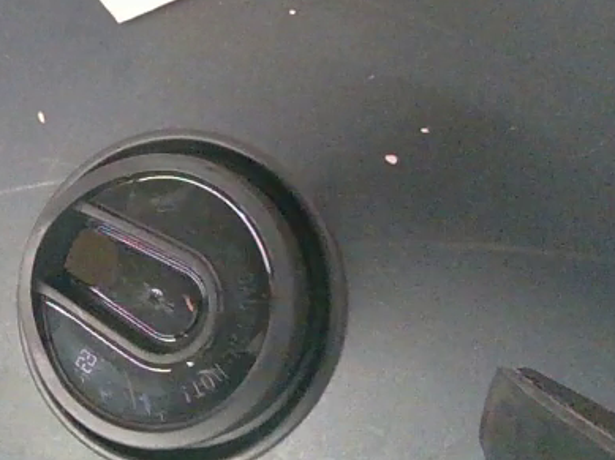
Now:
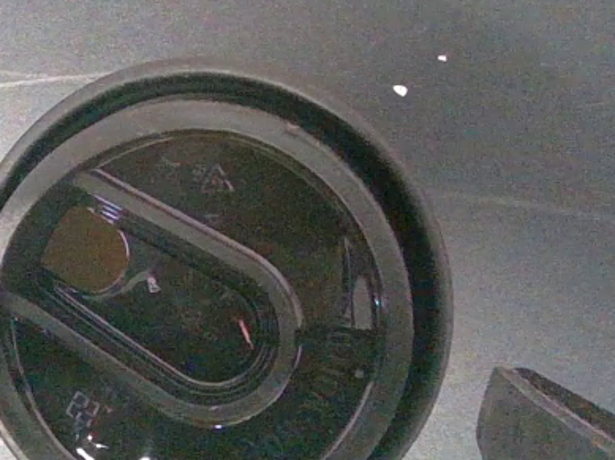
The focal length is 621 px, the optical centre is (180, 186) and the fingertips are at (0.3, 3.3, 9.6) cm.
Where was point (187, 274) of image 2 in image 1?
[153, 267]
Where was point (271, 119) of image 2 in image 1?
[199, 161]
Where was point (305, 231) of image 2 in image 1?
[224, 232]
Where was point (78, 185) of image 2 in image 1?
[82, 212]
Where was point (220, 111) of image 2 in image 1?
[167, 158]
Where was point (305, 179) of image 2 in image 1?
[220, 197]
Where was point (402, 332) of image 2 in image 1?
[286, 295]
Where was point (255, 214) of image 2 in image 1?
[192, 224]
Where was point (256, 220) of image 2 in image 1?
[193, 228]
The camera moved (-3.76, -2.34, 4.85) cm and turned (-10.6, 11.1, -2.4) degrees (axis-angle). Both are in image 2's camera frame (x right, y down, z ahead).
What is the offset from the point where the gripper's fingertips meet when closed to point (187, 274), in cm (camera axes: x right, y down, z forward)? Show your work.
Match in image 1: (153, 267)
Lens distortion: small
With the camera's turn undone = (153, 267) rotated by (10.6, -11.1, 2.4) degrees = (29, 148)
Parallax in x = 29 - 187 = -158 px
Pixels from centre = 29 - 180 = -151 px
Depth = (focal length * move right - pixels from centre * move ahead) / parallax = (621 * (-3.76) - (-151) * 4.85) / (-158) = (-2334.96 - (-732.35)) / (-158) = -1602.61 / (-158) = 10.1 cm
Right of the camera = (x - centre x) * depth / focal length = (187 - 180) * 10.1 / 621 = 0.1 cm
Down from the camera = (y - centre y) * depth / focal length = (274 - 186) * 10.1 / 621 = 1.4 cm
From the fingertips = (right, down, depth) - fingertips = (0.1, 1.4, 10.1) - (0.3, 3.3, 9.6) = (-0.2, -1.9, 0.5) cm
Between the fingers? maybe
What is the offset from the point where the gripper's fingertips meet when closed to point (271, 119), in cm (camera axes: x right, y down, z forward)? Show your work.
Match in image 1: (199, 161)
Lens distortion: small
With the camera's turn undone = (199, 161) rotated by (10.6, -11.1, 2.4) degrees = (80, 41)
Parallax in x = 80 - 271 = -191 px
Pixels from centre = 80 - 180 = -100 px
Depth = (focal length * move right - pixels from centre * move ahead) / parallax = (621 * (-3.76) - (-100) * 4.85) / (-191) = (-2334.96 - (-485)) / (-191) = -1849.96 / (-191) = 9.7 cm
Right of the camera = (x - centre x) * depth / focal length = (271 - 180) * 9.7 / 621 = 1.4 cm
Down from the camera = (y - centre y) * depth / focal length = (119 - 186) * 9.7 / 621 = -1.0 cm
From the fingertips = (right, down, depth) - fingertips = (1.4, -1.0, 9.7) - (0.3, 3.3, 9.6) = (1.1, -4.3, 0.1) cm
Between the fingers? no
